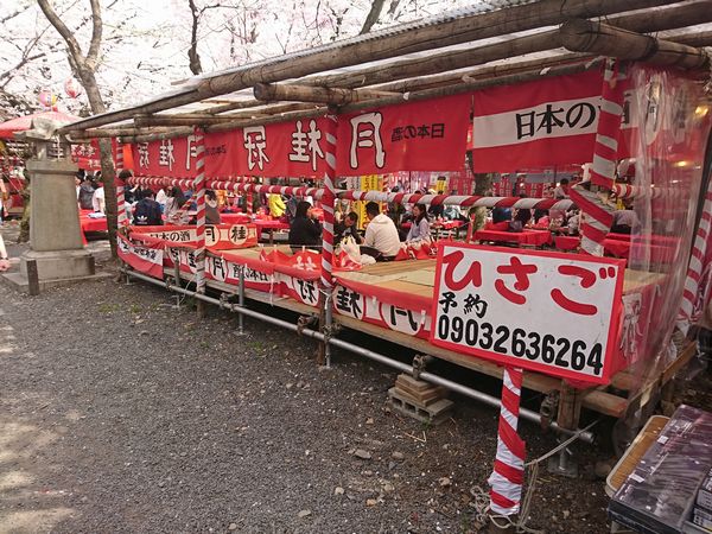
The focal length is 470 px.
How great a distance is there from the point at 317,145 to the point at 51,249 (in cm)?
773

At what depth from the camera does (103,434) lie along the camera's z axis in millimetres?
4750

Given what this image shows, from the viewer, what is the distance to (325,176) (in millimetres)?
6336

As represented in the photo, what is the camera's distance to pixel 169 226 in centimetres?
1155

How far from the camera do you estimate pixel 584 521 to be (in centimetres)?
349

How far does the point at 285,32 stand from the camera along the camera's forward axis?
75.9ft

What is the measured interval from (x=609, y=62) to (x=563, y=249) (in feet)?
33.4

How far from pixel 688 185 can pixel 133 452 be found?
19.4 feet

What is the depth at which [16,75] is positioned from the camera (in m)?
22.4

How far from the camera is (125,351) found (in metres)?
6.93

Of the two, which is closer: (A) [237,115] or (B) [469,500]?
(B) [469,500]

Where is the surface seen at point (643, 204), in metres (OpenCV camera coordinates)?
(2.29, -0.50, 3.71)

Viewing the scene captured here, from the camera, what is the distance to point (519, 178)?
2270 centimetres

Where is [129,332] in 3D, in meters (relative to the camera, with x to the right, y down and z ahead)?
(-3.76, 1.10, 7.76)

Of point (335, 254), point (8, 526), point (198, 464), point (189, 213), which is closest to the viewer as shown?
point (8, 526)

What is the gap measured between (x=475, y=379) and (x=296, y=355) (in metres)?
2.52

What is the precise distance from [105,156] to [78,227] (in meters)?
2.13

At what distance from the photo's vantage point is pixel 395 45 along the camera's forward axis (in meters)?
3.77

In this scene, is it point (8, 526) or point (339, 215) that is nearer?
point (8, 526)

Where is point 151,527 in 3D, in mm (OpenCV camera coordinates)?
(-1523, 1937, 3467)

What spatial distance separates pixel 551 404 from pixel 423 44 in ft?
9.79

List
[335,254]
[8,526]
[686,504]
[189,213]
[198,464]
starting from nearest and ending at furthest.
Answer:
1. [686,504]
2. [8,526]
3. [198,464]
4. [335,254]
5. [189,213]

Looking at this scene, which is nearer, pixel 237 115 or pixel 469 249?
pixel 469 249
